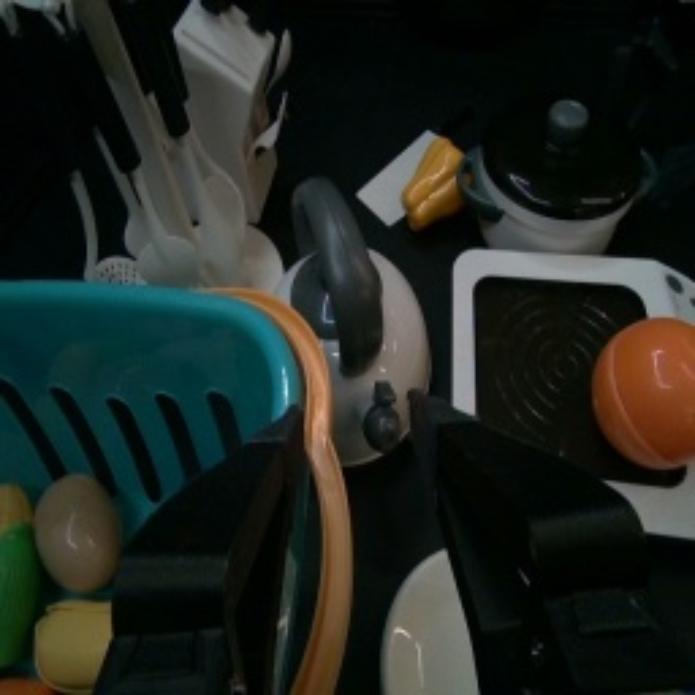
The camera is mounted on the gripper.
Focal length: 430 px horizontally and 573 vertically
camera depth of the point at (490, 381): 11 inches
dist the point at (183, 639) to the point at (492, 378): 9 inches
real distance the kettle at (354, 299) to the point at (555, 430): 6 inches
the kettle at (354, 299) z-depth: 8 inches
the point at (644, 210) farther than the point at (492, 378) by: 3 inches
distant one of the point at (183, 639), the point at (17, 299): the point at (17, 299)
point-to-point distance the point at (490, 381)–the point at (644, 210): 8 inches
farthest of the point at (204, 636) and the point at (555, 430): the point at (555, 430)
